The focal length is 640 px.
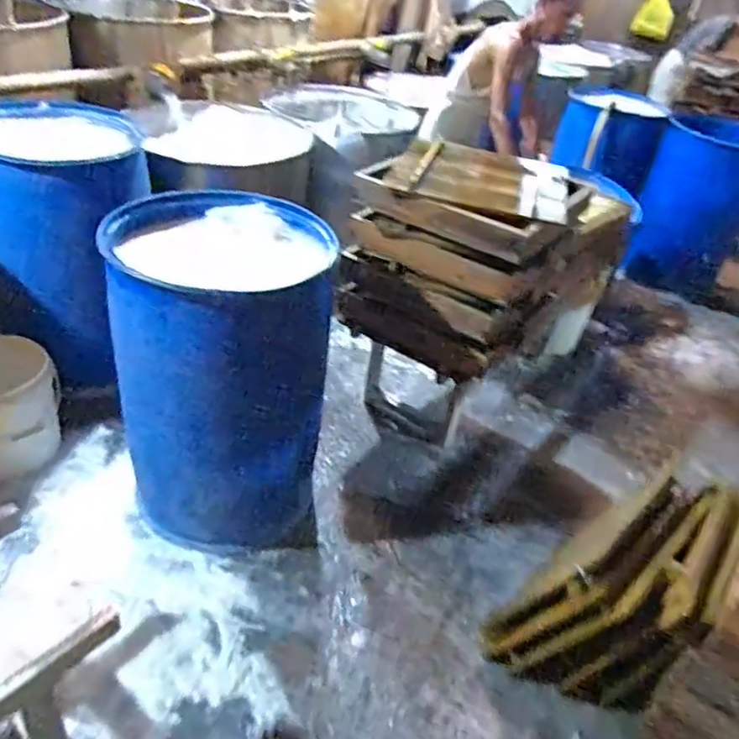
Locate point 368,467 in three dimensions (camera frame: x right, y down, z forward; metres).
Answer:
(-0.004, 0.342, 2.224)

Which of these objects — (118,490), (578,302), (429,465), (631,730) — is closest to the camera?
(631,730)

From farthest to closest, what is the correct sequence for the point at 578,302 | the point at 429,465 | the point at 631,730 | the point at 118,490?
the point at 578,302 > the point at 429,465 > the point at 118,490 > the point at 631,730

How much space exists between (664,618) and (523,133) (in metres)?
2.041

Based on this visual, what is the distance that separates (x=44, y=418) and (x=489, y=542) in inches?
58.41

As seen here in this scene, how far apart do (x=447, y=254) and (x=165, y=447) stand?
972 mm

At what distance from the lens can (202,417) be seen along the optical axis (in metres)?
1.766

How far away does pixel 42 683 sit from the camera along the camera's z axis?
112.7 centimetres

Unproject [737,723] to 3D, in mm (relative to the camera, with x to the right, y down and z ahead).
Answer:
(841, 808, 1450)

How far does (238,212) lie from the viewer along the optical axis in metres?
1.813

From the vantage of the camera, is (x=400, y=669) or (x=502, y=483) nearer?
(x=400, y=669)

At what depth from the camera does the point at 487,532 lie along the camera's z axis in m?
2.177

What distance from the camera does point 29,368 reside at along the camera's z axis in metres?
1.907

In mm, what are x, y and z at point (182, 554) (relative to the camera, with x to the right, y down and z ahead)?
(-545, 540, 1852)

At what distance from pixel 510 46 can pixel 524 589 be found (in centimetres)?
194.5

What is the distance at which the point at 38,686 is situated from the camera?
1.118 m

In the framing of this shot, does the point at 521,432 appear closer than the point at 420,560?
No

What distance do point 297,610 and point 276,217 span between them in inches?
43.83

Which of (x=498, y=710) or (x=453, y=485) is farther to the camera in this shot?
(x=453, y=485)

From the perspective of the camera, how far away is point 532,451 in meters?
2.370

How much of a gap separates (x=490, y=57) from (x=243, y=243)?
1381 millimetres

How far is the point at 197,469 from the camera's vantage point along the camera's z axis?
5.947 ft

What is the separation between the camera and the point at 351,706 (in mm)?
1591
